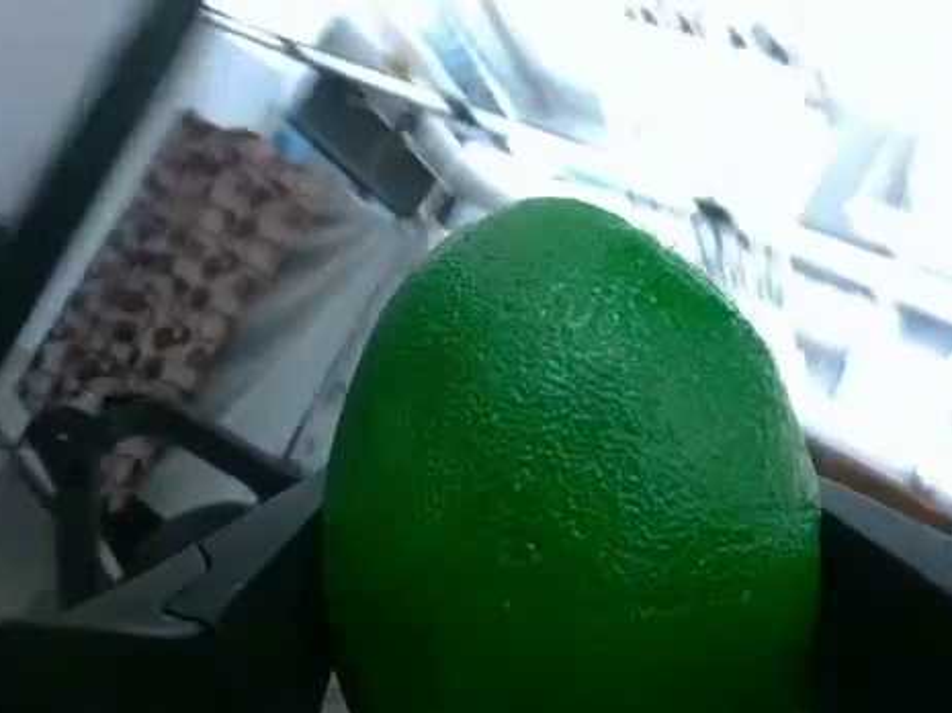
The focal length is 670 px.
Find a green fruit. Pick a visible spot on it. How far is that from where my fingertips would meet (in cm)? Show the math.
Where the fingertips would meet: at (544, 491), depth ≈ 11.0 cm
Green fruit: at (570, 515), depth ≈ 7.0 cm
Ahead = object depth - fingertip depth = 7.0 - 11.0 = -4.0 cm
Right of the fingertips ≈ -0.1 cm
Down from the fingertips ≈ -0.4 cm
Total distance = √(ahead² + right² + down²) = √((-4.0)² + (-0.1)² + (-0.4)²) = 4.0 cm
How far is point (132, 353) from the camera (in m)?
2.405
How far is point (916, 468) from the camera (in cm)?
223.0
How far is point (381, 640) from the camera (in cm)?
7.3
